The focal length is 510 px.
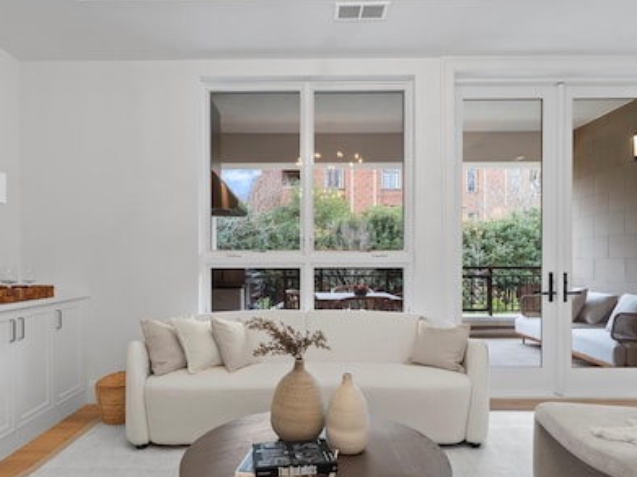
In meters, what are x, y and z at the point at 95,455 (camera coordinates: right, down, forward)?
(-1.32, 1.28, 2.96)

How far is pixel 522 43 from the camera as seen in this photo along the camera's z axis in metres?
3.90

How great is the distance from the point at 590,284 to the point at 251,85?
3292 mm

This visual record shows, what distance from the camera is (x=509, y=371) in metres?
4.29

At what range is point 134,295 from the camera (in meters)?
4.16

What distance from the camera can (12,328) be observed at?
307cm

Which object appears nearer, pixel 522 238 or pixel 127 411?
pixel 127 411

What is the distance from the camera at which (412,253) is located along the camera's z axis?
13.9 feet

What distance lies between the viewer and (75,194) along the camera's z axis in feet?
13.7

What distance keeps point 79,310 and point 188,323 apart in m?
1.17

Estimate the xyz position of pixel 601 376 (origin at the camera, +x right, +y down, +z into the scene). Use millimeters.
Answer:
(2356, 1156, 4256)

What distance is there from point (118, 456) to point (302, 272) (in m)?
1.97

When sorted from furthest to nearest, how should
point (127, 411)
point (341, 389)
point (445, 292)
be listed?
point (445, 292), point (127, 411), point (341, 389)

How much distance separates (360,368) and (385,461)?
4.64ft

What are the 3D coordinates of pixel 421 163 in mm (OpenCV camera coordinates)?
(832, -603, 4197)

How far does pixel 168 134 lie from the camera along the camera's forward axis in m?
4.21

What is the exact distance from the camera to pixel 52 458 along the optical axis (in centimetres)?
289

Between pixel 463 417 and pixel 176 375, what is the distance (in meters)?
1.82

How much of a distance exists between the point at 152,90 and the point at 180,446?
2780 millimetres

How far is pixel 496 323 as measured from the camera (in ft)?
14.3

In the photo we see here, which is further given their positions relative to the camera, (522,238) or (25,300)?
(522,238)

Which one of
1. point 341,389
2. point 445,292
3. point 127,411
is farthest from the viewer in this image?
point 445,292

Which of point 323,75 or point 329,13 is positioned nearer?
point 329,13
